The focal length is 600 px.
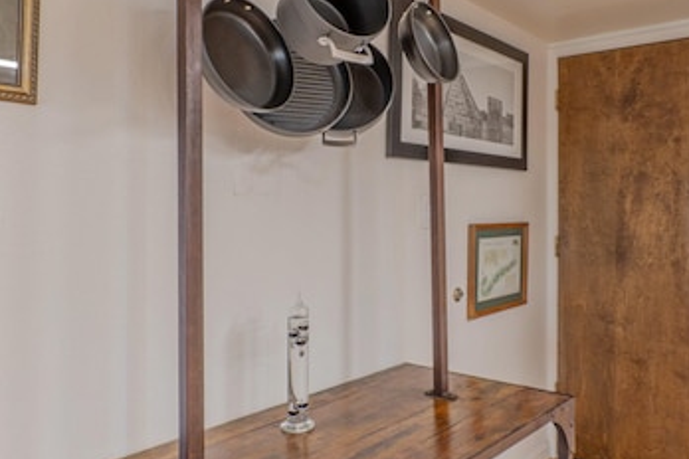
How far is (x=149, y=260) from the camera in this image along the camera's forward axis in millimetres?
1360

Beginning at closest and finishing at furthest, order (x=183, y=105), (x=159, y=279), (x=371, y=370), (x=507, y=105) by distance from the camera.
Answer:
(x=183, y=105) < (x=159, y=279) < (x=371, y=370) < (x=507, y=105)

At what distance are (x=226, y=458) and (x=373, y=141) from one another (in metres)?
1.06

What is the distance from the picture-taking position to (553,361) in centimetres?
295

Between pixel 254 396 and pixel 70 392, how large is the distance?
0.46m

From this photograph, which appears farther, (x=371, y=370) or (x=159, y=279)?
(x=371, y=370)

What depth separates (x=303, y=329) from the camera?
4.67 ft

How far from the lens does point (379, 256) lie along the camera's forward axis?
1947 millimetres

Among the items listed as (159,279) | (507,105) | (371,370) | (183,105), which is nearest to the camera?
(183,105)

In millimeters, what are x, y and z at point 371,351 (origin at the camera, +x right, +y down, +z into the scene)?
(92, 392, 1894)

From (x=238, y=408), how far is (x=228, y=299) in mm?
279

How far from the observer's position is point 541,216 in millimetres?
2930

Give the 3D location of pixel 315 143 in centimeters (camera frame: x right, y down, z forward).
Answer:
(-7, -24, 173)

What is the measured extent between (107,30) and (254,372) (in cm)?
86

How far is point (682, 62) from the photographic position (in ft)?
8.35

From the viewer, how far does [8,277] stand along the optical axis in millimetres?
1177

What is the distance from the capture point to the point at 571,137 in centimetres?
291

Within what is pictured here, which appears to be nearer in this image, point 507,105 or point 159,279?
point 159,279

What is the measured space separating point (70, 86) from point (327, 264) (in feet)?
2.64

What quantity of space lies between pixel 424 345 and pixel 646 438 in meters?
1.37

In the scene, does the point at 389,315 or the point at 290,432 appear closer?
the point at 290,432

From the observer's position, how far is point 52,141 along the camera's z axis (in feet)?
4.04

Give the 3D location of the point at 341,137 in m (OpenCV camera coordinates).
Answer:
(0.00, -0.24, 1.56)
